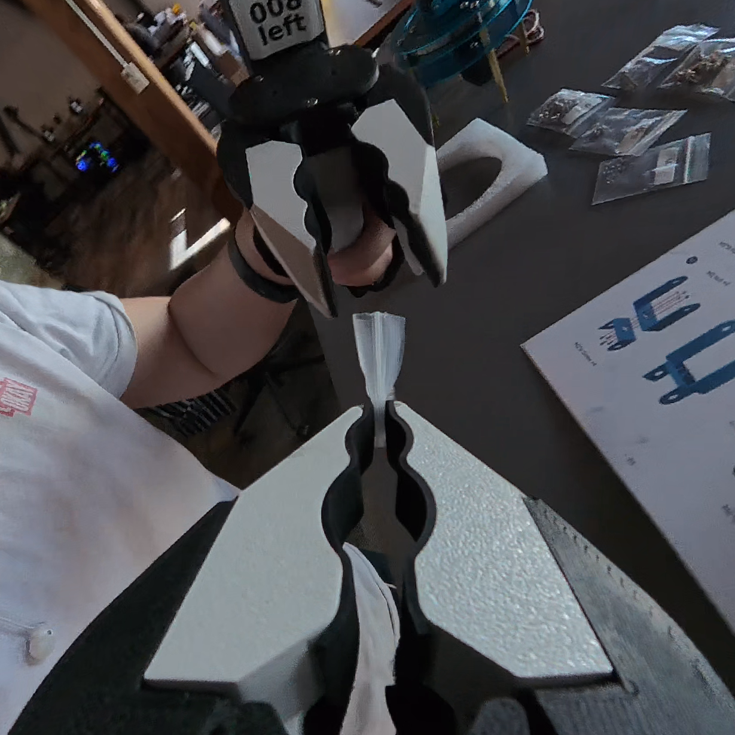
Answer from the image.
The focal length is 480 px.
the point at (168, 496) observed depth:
13 inches
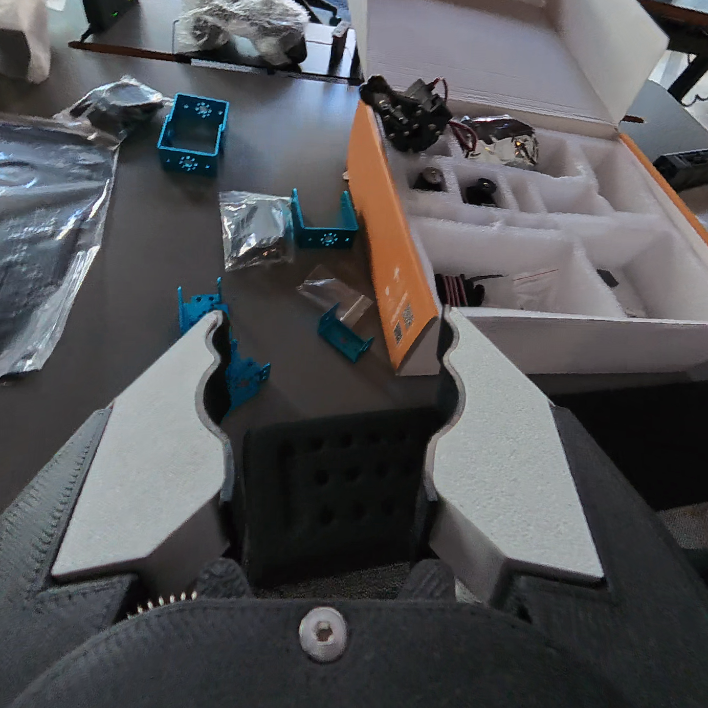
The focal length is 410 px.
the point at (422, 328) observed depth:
12 inches
